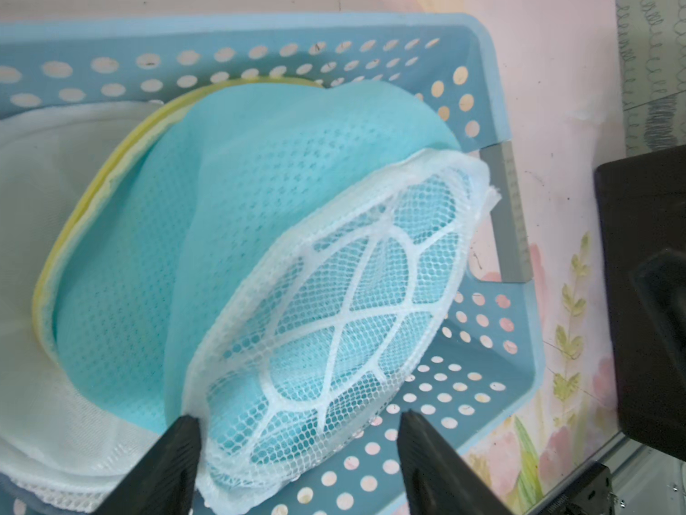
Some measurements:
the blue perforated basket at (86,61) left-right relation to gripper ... Left
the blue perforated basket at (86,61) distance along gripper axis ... 6.4 cm
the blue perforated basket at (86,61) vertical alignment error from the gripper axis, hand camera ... Up by 9.8 cm
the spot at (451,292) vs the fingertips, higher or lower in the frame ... Higher
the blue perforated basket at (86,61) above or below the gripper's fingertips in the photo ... Above
